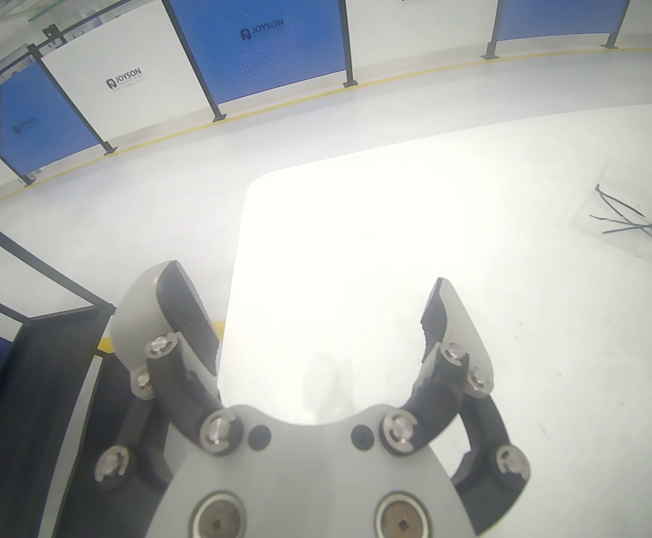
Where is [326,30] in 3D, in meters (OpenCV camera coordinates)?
(0.088, -2.213, 2.146)

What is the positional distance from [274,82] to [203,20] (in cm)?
79.3

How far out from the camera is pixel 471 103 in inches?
72.09

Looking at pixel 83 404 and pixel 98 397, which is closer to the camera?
pixel 98 397

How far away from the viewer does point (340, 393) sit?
22.5 cm

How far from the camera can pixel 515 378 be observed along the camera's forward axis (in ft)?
0.65

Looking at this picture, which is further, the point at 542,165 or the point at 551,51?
the point at 551,51

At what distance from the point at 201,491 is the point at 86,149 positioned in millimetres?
4249

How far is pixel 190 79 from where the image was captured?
7.757 feet

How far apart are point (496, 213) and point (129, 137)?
149.62 inches

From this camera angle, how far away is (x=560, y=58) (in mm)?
2066

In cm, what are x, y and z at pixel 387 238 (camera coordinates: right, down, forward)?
(9.3, -4.0, 32.0)

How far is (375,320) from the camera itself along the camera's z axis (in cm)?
25.9

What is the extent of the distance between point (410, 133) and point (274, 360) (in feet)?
6.52

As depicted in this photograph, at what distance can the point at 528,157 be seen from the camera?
13.82 inches

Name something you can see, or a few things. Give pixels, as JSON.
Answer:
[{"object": "ties", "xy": [621, 211]}]

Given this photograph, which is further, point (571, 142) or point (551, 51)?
point (551, 51)

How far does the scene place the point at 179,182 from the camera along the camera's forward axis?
2.07m
